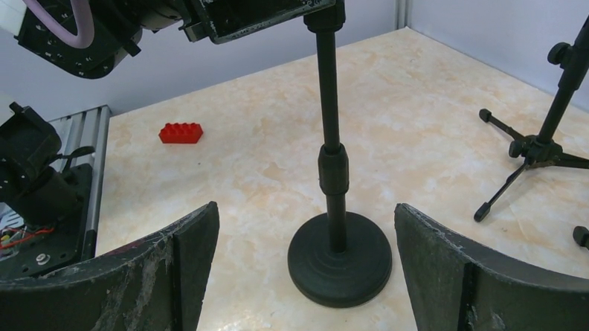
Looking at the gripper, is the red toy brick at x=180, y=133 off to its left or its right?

Left

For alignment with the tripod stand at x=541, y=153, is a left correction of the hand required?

Nope

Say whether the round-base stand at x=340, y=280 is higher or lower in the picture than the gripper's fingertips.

Lower

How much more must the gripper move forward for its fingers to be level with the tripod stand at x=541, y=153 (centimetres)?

17.3 cm

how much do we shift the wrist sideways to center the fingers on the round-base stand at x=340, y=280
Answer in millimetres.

28 mm to the right

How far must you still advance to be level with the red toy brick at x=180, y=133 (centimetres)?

30.6 cm

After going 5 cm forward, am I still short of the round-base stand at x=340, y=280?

Nope

